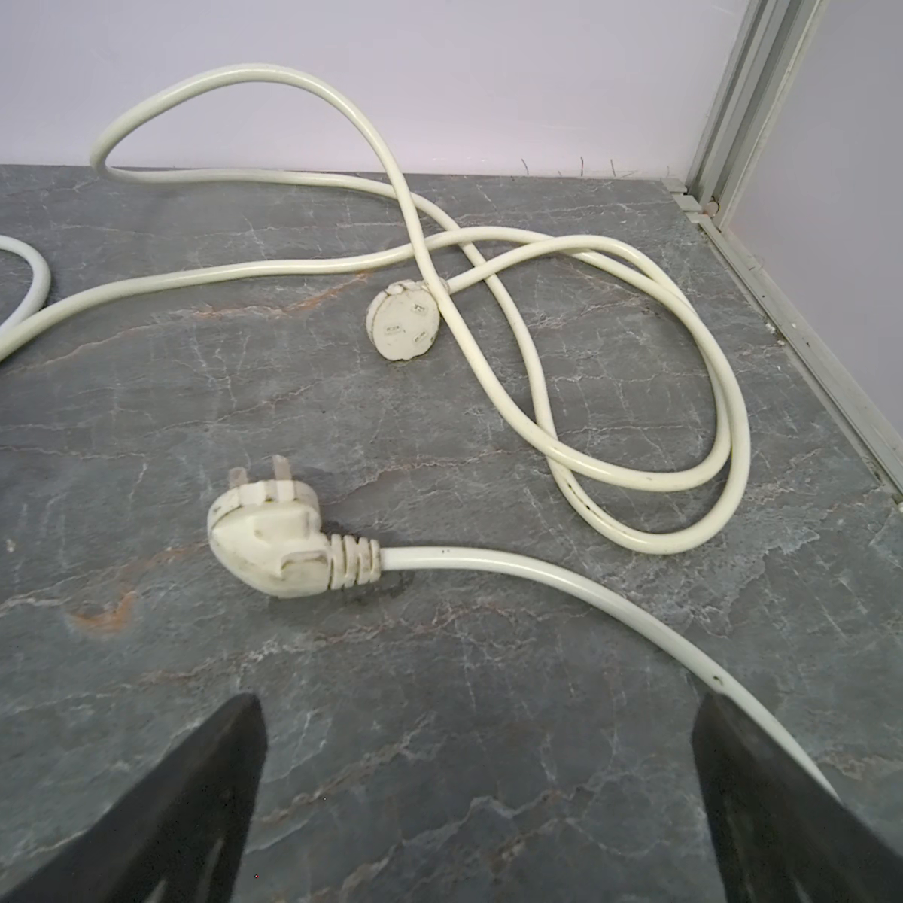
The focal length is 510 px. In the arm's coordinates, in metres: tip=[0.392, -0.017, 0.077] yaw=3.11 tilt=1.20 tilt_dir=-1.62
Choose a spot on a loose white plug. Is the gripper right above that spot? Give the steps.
Loose white plug: at (271, 548)
Spot straight below the gripper: (460, 794)
Offset right in the picture ≈ -0.060 m
Offset up in the picture ≈ 0.055 m
Picture right, in the arm's axes = (cos(yaw), sin(yaw)) = (cos(3.11), sin(3.11)) = (-1.000, 0.032)
Picture up, in the arm's axes = (-sin(yaw), cos(yaw)) = (-0.032, -1.000)
Move = offset right * picture right + offset up * picture up = -0.060 * (-1.000, 0.032) + 0.055 * (-0.032, -1.000) = (0.058, -0.057) m
New position = tip + move = (0.392, -0.017) + (0.058, -0.057) = (0.450, -0.074) m
Length of the move = sqrt(0.058^2 + (-0.057)^2) = 0.081 m
Lined up (within 0.02 m)? 0.081 >= 0.02, so no
